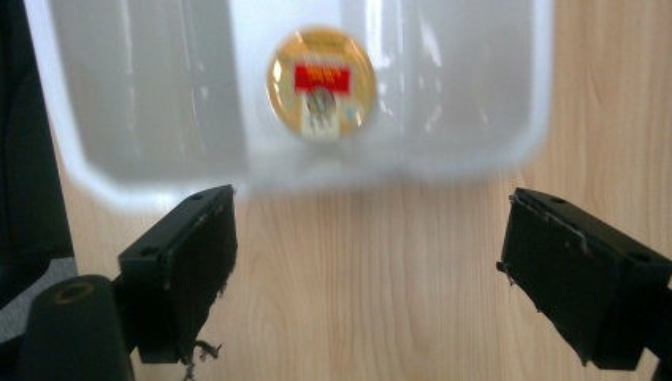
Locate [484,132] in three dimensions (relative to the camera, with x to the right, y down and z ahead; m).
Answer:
(0.117, -0.045, 0.270)

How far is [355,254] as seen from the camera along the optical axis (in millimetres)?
269

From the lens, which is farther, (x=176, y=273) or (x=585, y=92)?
(x=585, y=92)

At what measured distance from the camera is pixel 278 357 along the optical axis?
0.893 ft

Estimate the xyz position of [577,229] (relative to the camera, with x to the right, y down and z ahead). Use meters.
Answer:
(0.051, 0.008, 0.072)

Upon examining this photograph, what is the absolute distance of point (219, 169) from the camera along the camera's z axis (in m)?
0.244

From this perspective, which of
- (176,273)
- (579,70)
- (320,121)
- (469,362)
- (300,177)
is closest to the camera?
(176,273)

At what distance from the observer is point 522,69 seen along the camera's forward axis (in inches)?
10.51

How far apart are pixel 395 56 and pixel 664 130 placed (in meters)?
0.246

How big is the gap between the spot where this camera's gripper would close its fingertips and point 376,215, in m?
0.157

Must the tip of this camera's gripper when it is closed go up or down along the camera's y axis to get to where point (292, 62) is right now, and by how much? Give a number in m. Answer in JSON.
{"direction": "up", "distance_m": 0.085}

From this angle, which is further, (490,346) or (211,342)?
(490,346)

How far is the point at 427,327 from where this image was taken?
0.942ft

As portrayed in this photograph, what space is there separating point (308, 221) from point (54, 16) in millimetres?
207

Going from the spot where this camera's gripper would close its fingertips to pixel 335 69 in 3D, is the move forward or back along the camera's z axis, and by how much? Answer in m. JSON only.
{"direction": "forward", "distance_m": 0.104}

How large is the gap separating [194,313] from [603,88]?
341 millimetres

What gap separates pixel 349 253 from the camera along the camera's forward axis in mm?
268

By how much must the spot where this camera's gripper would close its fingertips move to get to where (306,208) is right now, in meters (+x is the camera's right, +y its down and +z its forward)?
(-0.030, 0.007, 0.146)

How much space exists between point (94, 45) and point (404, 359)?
326mm

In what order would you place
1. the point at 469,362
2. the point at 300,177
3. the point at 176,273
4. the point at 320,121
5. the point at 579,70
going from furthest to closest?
the point at 469,362 → the point at 579,70 → the point at 300,177 → the point at 320,121 → the point at 176,273

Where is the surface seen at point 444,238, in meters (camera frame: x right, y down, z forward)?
(0.088, 0.039, 0.278)

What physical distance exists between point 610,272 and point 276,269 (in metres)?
0.224

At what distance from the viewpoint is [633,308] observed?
0.063m

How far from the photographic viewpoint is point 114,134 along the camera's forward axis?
0.231 meters

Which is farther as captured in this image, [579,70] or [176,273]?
[579,70]

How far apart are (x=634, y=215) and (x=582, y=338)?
12.32 inches

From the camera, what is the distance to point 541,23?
26.4 centimetres
